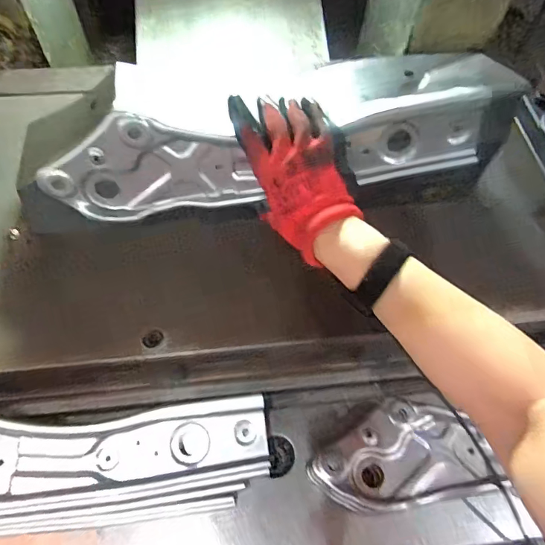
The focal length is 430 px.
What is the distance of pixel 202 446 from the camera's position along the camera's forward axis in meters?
0.47

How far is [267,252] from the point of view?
1.717 ft

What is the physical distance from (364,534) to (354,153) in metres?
0.41

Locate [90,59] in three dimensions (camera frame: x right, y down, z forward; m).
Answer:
(-0.441, -0.517, 1.054)

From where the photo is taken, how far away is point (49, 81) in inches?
30.08

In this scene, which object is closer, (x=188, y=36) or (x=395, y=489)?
(x=395, y=489)

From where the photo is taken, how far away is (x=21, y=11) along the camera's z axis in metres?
0.71

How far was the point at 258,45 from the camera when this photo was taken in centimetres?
104.1

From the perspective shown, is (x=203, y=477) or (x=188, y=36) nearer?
(x=203, y=477)

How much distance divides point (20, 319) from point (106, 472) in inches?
7.25

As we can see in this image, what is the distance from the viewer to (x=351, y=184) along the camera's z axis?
1.316 ft

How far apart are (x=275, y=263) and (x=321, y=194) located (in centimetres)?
15.3

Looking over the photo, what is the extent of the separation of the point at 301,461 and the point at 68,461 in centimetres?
25.2

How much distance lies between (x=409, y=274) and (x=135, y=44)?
38.68 inches

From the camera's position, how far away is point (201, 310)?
52.5cm

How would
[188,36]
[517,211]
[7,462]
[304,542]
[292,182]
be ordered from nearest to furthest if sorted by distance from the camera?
1. [292,182]
2. [7,462]
3. [304,542]
4. [517,211]
5. [188,36]

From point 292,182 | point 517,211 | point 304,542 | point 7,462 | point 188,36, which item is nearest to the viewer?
point 292,182

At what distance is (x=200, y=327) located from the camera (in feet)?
1.71

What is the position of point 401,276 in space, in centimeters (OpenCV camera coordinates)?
(10.5, 0.3, 35.4)

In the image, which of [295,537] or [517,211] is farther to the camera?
[517,211]

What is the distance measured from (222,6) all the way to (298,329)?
939 mm

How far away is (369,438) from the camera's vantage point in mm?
486

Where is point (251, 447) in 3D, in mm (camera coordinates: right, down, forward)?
(-23, 186, 464)
